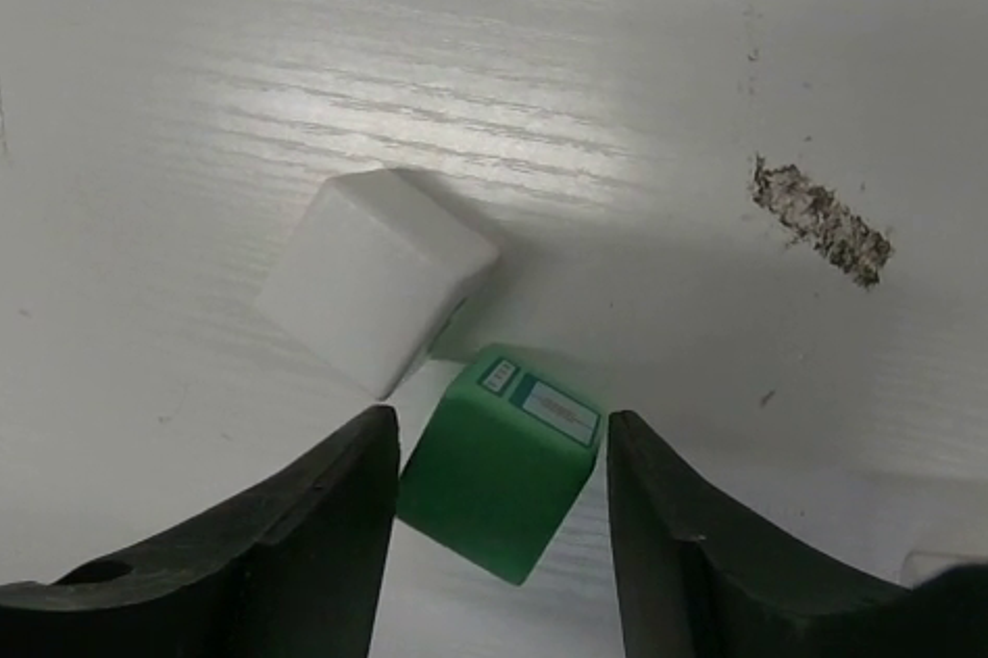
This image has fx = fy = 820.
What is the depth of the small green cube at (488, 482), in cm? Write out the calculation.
Actual size ≈ 3.7 cm
Opposite edges: (450, 548), (548, 381)
Apparent size = √((548 − 450)² + (548 − 381)²) = 194 px
Depth = focal length × actual size / apparent size = 820 × 3.7 / 194 = 15.6 cm
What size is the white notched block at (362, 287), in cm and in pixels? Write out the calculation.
Actual size ≈ 3.6 cm
Opposite edges: (315, 352), (429, 197)
Apparent size = √((429 − 315)² + (352 − 197)²) = 192 px
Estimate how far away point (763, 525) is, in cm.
9.2
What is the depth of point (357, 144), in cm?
16.5
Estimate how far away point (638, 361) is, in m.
0.166
